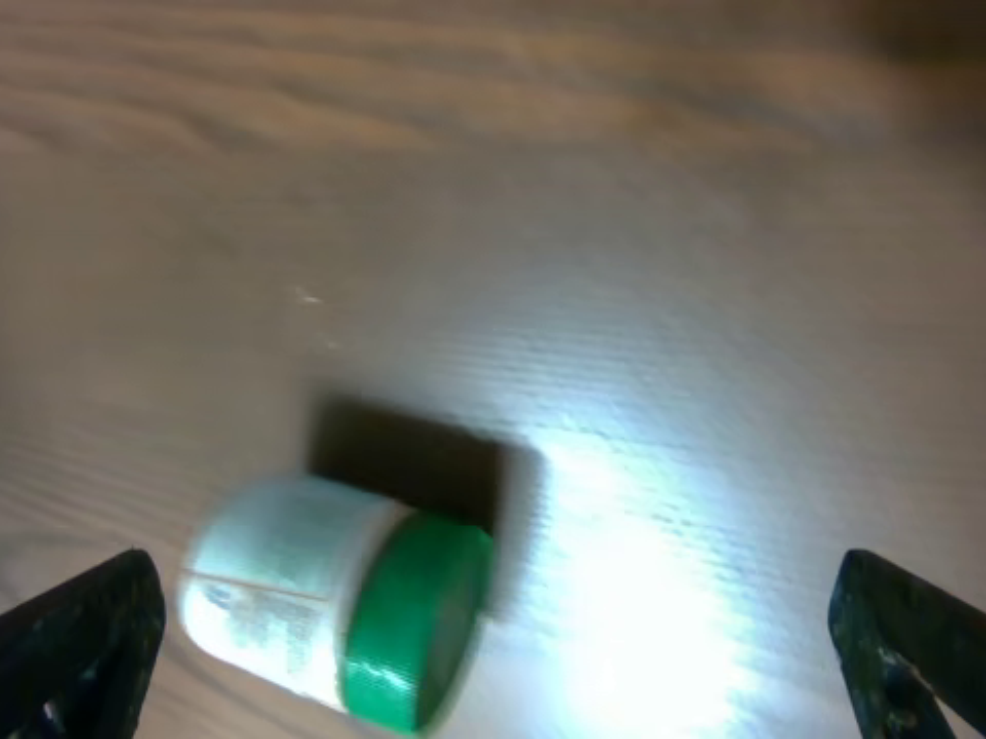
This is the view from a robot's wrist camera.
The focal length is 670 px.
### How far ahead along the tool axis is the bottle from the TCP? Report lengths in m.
0.082

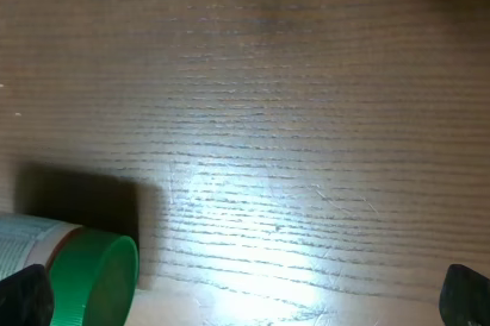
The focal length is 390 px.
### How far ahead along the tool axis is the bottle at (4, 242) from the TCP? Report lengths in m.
0.079

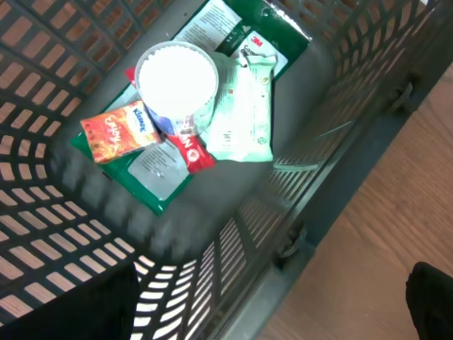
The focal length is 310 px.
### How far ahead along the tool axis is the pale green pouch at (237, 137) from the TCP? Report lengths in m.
0.289

